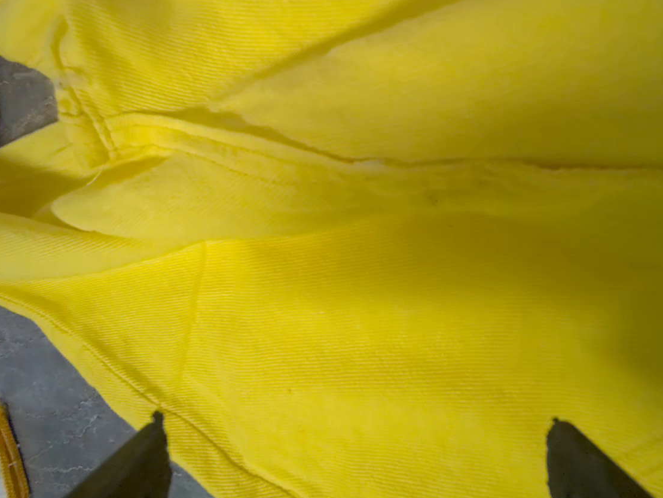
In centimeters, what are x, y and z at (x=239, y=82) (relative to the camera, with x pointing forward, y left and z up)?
(14.3, 3.3, 5.6)

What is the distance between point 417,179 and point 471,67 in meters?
0.04

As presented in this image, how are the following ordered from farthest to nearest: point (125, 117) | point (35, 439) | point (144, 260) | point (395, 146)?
point (35, 439)
point (144, 260)
point (125, 117)
point (395, 146)

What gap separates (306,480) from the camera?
0.593ft

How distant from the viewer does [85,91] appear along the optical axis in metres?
0.16

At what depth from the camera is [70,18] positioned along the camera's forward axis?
14.7 centimetres

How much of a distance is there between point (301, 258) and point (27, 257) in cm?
12.9

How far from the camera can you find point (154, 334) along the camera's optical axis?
0.21 metres

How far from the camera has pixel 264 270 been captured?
0.17 metres

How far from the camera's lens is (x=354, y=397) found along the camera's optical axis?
6.31 inches

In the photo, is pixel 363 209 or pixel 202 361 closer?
pixel 363 209

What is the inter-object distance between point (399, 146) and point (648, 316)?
0.09 metres

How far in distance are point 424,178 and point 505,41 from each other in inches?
1.73

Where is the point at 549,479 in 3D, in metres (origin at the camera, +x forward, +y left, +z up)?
(0.096, -0.051, -0.050)

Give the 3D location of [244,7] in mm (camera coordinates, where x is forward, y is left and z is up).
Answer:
(138, 30, 79)

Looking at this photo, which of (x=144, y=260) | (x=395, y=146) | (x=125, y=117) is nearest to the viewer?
(x=395, y=146)

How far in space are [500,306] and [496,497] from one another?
65mm

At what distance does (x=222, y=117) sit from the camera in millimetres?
144

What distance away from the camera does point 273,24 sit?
13.8 centimetres

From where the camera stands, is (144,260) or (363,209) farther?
(144,260)

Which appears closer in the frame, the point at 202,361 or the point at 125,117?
the point at 125,117

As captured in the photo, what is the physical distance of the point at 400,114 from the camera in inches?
4.95

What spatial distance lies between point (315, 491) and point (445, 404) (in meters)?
0.07
